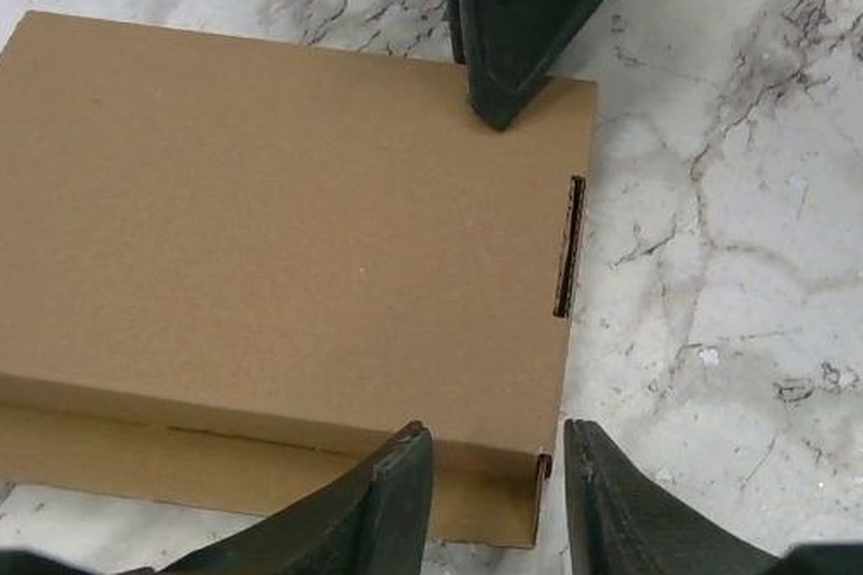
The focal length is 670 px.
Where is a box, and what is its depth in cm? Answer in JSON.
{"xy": [262, 254], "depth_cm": 19.5}
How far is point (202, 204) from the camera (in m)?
0.200
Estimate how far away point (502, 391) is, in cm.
18.3
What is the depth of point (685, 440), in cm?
21.3
